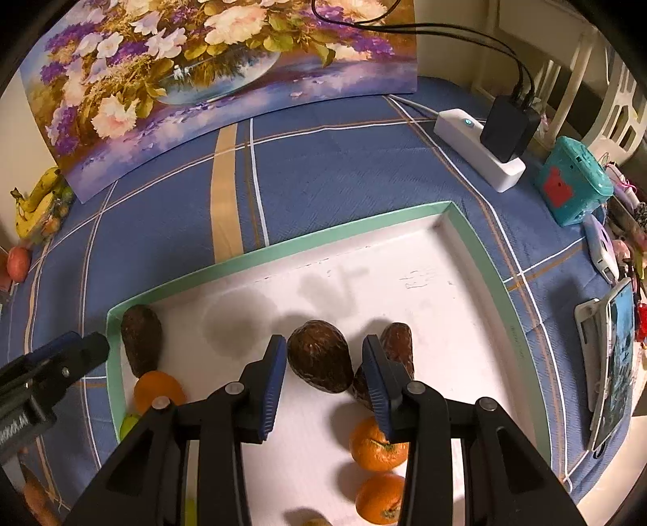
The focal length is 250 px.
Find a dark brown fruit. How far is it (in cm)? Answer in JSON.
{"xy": [318, 349], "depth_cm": 12.0}
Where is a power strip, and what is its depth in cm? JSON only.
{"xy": [457, 126], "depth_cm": 20.9}
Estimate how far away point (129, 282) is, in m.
0.188
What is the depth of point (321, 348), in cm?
12.1
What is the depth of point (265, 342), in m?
0.160
